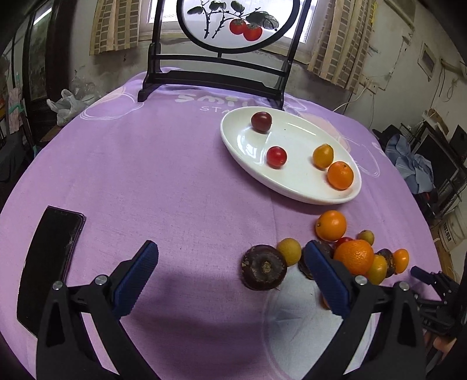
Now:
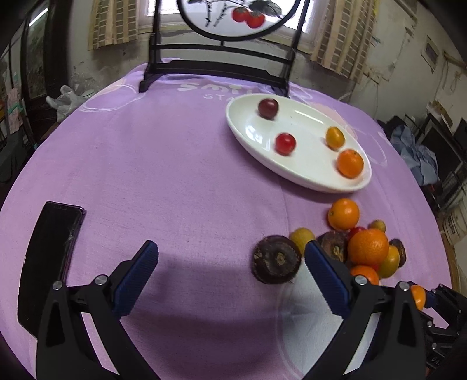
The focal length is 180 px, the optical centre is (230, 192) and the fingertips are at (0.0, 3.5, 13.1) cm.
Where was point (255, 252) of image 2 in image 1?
[242, 260]
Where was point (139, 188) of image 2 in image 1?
[136, 197]
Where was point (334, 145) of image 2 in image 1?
[323, 159]
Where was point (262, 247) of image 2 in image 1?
[249, 256]
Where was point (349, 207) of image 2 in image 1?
[336, 219]
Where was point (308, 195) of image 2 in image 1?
[296, 206]
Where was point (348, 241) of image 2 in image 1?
[334, 251]
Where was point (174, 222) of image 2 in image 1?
[168, 231]
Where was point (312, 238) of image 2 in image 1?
[298, 248]
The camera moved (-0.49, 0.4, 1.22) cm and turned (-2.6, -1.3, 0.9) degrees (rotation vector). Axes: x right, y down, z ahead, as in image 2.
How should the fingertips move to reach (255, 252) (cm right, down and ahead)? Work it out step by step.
In image 1: (242, 260)
Lens distortion: small
Corrected for the turn = (242, 260) rotated by (2.6, 1.3, -0.9) degrees = (247, 251)
Shift in x = 247 - 255 = -8 px, too small to triangulate
Estimated depth ~ 14.3 cm
Right of the camera ~ 2.0 cm
Down from the camera ~ 5.0 cm
From the fingertips = (right, down, depth) - fingertips = (2.0, 5.0, 14.3) - (0.0, 3.5, 13.1) = (2.0, 1.5, 1.2) cm
Would closing now pinch that exact spot? maybe
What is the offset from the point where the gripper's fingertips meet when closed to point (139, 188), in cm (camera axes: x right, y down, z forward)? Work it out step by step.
In image 1: (136, 197)
Lens distortion: too large to triangulate
Estimated depth ~ 17.4 cm
Right of the camera ~ -9.8 cm
Down from the camera ~ -0.4 cm
From the fingertips = (right, down, depth) - fingertips = (-9.8, -0.4, 17.4) - (0.0, 3.5, 13.1) = (-9.8, -3.9, 4.3) cm
Would closing now pinch that exact spot? no
